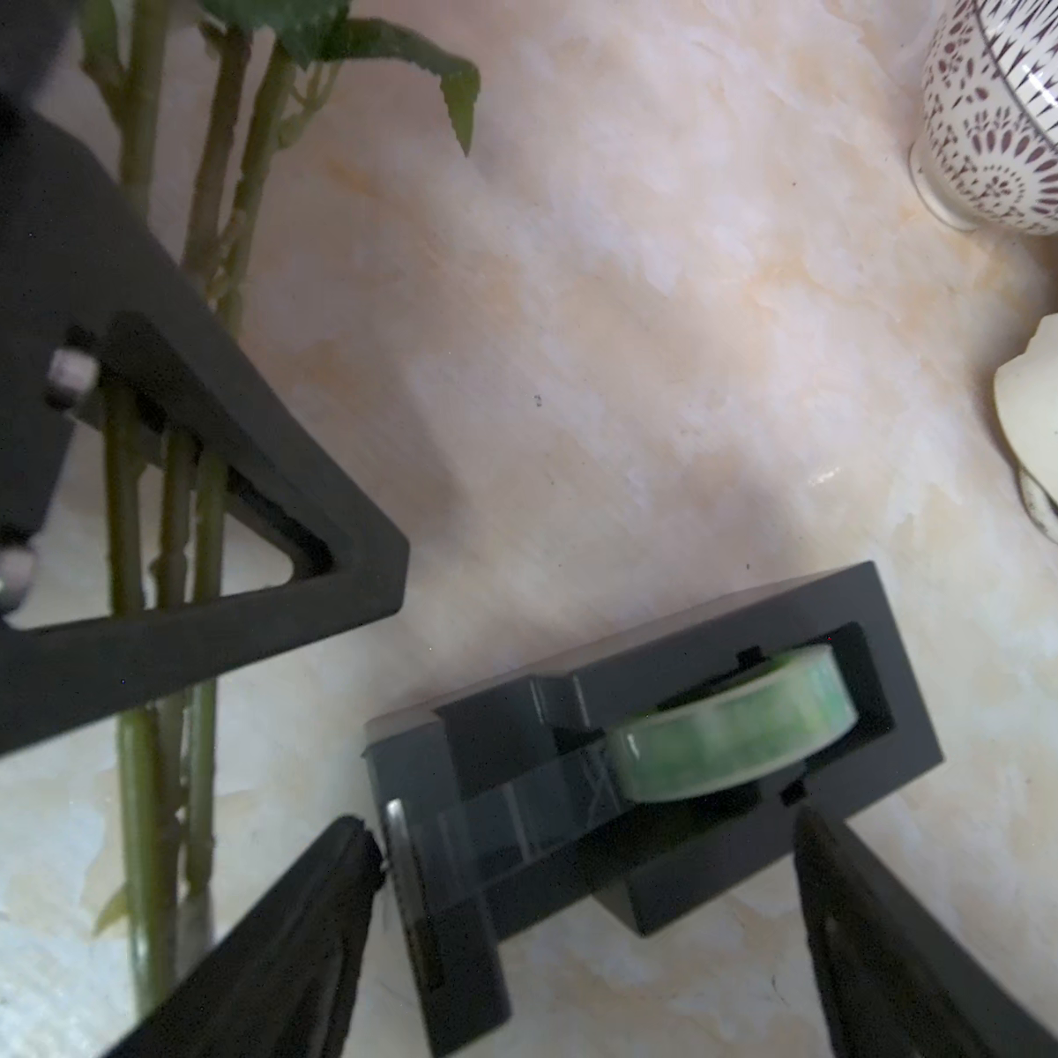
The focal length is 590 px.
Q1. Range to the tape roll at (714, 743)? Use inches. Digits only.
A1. 4

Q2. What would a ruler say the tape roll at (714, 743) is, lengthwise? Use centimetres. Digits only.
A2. 5

